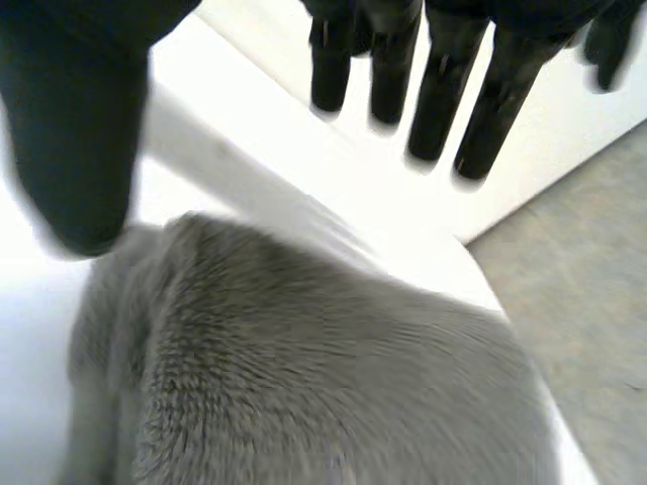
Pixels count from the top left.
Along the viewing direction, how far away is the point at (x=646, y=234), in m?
0.587 m.
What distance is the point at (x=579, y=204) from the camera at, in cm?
68.4 cm.
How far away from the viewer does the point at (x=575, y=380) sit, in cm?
56.6 cm.
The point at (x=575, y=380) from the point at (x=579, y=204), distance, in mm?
300 mm.
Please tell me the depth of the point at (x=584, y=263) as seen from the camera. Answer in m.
0.633 m.
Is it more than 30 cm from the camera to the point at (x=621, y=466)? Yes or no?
Yes.
